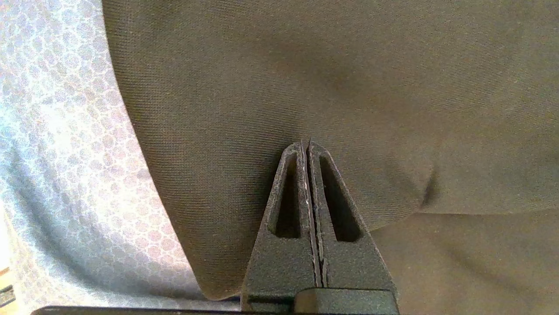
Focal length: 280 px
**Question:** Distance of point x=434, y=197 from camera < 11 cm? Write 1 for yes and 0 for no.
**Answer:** 0

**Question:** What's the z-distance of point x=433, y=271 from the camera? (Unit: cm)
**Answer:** 18.2 cm

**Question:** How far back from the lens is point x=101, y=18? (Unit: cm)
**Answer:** 11.7 cm

